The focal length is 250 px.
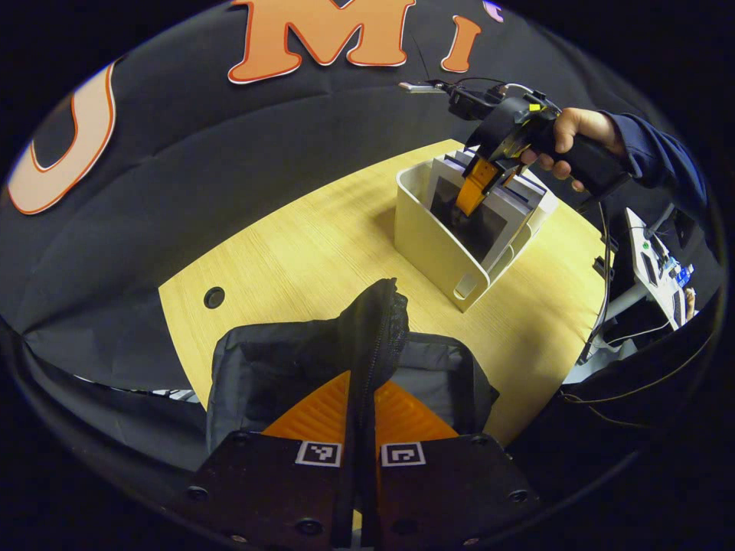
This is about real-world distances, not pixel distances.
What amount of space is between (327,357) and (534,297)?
0.478 meters

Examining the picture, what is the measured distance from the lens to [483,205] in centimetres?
30.8

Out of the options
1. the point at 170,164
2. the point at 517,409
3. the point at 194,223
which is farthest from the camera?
the point at 194,223

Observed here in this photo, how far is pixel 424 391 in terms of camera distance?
0.345 metres

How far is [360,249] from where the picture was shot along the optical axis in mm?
539

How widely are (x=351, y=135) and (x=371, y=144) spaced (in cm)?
9.2

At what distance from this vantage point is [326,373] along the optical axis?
1.092 feet

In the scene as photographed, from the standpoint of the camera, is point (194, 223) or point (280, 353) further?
point (194, 223)

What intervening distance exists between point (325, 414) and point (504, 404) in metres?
0.441

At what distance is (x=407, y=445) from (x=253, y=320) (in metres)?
0.457

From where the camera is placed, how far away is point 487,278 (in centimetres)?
34.5

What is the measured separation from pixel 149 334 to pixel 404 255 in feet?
2.491

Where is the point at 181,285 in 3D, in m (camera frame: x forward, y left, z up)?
(0.496, 0.473, -0.025)

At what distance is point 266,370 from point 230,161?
438 mm

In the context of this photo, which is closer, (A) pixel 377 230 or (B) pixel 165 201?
(B) pixel 165 201

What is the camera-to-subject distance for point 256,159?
1.354 ft

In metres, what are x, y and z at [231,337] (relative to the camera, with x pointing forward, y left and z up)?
(0.356, 0.229, -0.118)

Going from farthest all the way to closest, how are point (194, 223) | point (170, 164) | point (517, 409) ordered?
point (194, 223)
point (517, 409)
point (170, 164)

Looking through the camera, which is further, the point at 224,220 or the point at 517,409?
the point at 224,220

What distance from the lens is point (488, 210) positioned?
30.8cm

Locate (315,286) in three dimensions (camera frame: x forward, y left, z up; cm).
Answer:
(49.0, 10.5, -2.6)

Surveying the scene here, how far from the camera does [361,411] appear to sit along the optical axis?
0.094 m

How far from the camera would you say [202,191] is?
38.5 cm
